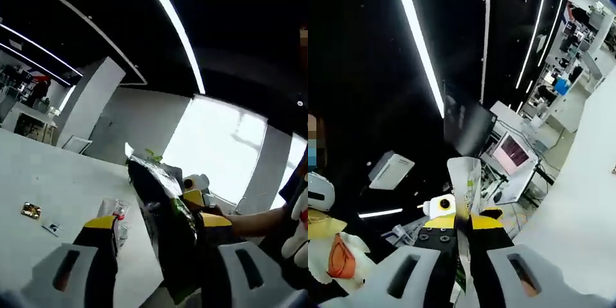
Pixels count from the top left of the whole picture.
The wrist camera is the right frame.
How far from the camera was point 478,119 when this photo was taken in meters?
0.677

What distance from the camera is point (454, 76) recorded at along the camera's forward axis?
100.23 inches

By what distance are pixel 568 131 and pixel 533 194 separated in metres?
2.042

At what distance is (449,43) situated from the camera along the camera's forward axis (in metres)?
1.819

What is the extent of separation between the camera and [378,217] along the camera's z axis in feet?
11.776

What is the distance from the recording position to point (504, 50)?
111.91 inches

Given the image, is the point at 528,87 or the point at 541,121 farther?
the point at 528,87

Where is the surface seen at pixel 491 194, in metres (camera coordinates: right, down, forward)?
(0.327, 0.458, 1.456)

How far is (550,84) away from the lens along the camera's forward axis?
393.9 centimetres

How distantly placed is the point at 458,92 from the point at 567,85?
2.404 metres

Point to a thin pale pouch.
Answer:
(466,183)

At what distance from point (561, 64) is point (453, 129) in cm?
523.7

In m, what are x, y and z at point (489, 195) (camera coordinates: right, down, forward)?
(0.318, 0.473, 1.480)

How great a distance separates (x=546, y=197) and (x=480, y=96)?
373.8 cm

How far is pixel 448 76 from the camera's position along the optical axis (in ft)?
8.040

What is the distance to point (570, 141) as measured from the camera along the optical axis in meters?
2.231

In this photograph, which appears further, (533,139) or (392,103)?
(533,139)

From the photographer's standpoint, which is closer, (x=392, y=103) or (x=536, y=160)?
(x=536, y=160)
